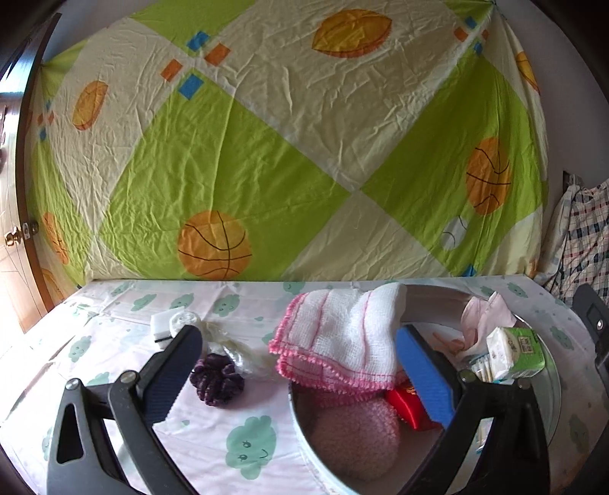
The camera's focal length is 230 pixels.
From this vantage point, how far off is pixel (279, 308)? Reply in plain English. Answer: That's 37.0cm.
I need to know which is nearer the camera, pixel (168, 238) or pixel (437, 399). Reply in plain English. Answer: The closer one is pixel (437, 399).
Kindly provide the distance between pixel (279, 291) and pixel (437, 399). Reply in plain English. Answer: Around 36.5cm, point to point.
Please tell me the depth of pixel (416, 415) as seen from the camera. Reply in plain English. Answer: Its depth is about 12.4cm.
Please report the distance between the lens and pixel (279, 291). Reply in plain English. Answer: The depth is 41.6cm.
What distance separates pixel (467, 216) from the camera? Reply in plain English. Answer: It's roughly 36.2cm from the lens.
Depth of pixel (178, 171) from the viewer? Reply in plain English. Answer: Somewhere near 34.0cm.
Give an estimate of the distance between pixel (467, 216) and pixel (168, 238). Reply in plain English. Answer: Around 58.2cm.
